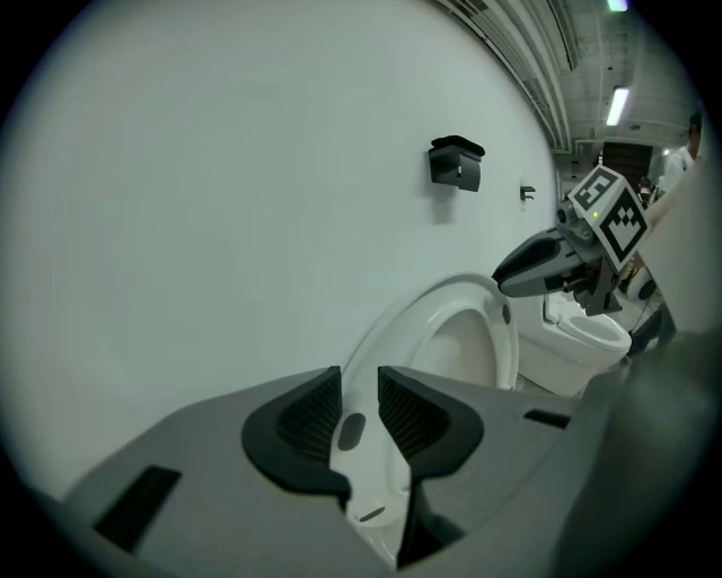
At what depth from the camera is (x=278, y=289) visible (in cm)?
37.4

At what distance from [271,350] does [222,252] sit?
26.5 cm

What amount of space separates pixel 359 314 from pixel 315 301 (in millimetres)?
138

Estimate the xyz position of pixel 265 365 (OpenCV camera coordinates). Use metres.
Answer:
(-0.252, 0.213, 0.398)

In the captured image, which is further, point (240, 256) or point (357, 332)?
point (357, 332)

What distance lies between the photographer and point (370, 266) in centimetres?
47.1

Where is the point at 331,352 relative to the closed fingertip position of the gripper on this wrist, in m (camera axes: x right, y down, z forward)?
(-0.093, 0.146, 0.371)

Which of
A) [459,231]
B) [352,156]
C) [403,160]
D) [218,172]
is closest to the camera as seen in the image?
[218,172]

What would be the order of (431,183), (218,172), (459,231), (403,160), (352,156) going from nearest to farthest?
(218,172) → (352,156) → (403,160) → (431,183) → (459,231)

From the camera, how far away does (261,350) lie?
38.5cm

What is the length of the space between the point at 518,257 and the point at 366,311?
0.391m

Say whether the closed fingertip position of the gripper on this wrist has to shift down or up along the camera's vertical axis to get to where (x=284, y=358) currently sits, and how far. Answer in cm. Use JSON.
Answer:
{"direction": "down", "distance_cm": 14.4}

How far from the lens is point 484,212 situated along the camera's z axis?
0.687 m

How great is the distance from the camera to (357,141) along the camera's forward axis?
0.363 meters

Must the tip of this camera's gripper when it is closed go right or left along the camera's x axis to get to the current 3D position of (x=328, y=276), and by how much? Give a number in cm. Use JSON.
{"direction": "left", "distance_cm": 8.6}

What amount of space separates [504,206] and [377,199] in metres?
0.945

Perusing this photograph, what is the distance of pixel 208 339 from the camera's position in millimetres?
318

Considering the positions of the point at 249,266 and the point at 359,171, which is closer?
the point at 249,266

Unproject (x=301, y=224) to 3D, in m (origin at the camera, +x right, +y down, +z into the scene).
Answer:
(-0.132, -0.140, 0.364)

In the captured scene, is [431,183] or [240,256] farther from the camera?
[431,183]

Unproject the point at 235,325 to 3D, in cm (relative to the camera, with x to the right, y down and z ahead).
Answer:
(-29.4, 9.5, 34.4)

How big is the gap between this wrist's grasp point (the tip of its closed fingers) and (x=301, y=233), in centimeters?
34.2

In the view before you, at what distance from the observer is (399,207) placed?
0.468 m

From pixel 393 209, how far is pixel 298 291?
0.344 meters

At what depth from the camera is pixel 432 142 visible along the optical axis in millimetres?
430

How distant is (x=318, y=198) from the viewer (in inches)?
14.37

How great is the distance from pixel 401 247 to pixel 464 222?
0.360 metres
